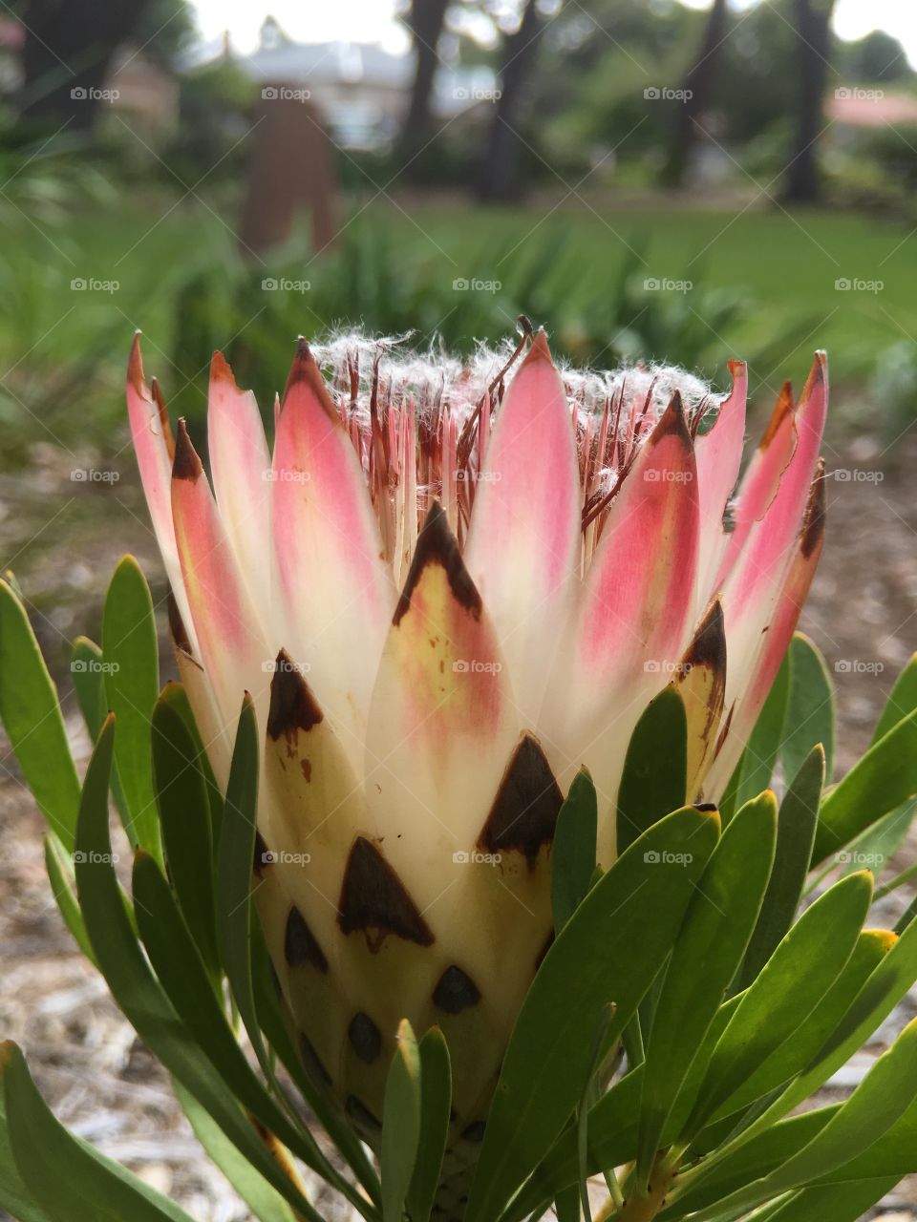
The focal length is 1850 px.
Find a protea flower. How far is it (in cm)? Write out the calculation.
Pixel: (463, 650)
Edges: (305, 1060), (586, 375)
Span in the image = √((586 − 305)² + (1060 − 375)²) = 740 px
Actual span ≈ 9.5 cm
Distance from the camera = focal length × actual span ÷ span in the image = 1850 × 9.5 ÷ 740 = 23.8 cm
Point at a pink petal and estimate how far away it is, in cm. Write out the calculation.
Pixel: (328, 553)
Edges: (302, 344), (357, 754)
Span in the image = √((357 − 302)² + (754 − 344)²) = 414 px
Actual span ≈ 5.3 cm
Distance from the camera = focal length × actual span ÷ span in the image = 1850 × 5.3 ÷ 414 = 23.7 cm
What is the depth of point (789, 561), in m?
0.248
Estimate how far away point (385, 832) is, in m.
0.234
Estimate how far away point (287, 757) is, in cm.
23.2
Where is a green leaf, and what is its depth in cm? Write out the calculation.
Pixel: (703, 965)
Edges: (637, 1182), (765, 793)
Span in the image = √((765 − 637)² + (1182 − 793)²) = 410 px
Actual span ≈ 5.2 cm
Distance from the camera = focal length × actual span ÷ span in the image = 1850 × 5.2 ÷ 410 = 23.5 cm
